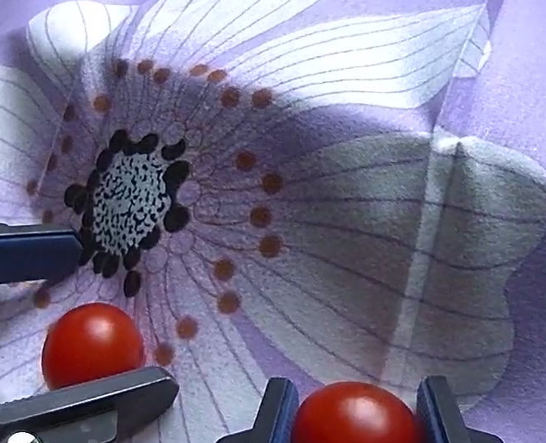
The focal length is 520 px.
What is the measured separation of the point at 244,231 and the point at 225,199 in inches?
0.43

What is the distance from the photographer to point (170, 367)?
135 mm

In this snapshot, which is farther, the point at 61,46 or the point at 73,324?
the point at 61,46

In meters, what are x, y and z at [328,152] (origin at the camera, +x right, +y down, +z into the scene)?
(0.014, -0.018, 0.134)

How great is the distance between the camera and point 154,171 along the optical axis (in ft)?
0.498

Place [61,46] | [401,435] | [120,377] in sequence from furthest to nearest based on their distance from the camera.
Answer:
[61,46]
[120,377]
[401,435]

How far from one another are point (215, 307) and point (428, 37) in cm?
10.9

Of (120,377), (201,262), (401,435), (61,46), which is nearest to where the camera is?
(401,435)

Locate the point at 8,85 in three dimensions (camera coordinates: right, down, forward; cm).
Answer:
(-10.8, -5.6, 18.6)

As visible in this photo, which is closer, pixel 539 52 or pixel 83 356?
pixel 83 356

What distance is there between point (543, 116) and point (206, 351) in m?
0.113

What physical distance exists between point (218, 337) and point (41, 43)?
5.54 inches

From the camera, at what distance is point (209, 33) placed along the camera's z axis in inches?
6.74

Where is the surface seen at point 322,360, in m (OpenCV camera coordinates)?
(0.012, 0.035, 0.126)

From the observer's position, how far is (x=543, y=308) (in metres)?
0.105

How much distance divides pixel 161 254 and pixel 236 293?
0.99 inches

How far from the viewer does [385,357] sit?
0.119 meters

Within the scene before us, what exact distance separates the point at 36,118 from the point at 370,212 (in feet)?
0.425

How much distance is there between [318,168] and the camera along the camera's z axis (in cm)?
13.4

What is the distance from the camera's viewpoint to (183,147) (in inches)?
5.93

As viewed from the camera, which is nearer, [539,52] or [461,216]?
[461,216]

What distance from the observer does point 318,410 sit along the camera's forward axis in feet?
0.343

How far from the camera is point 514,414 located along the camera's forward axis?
100 millimetres
